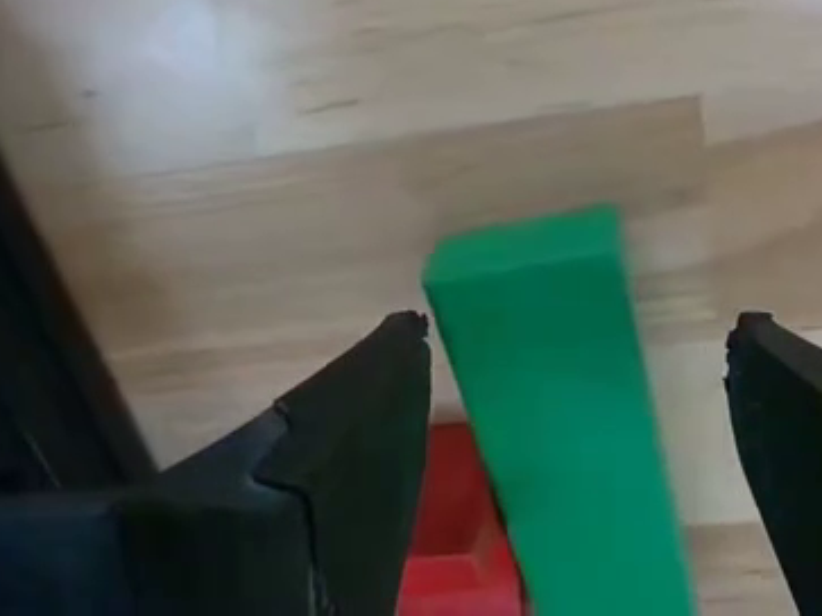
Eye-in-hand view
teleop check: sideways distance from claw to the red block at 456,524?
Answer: Left: 1.9 centimetres.
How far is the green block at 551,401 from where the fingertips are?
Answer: About 1.3 centimetres.
